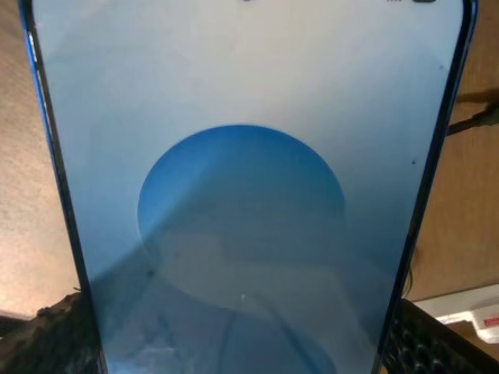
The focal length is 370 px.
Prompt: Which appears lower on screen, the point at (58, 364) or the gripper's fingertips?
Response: the point at (58, 364)

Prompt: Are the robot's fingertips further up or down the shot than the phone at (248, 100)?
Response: down

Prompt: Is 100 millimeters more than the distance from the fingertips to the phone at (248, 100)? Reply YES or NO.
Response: YES

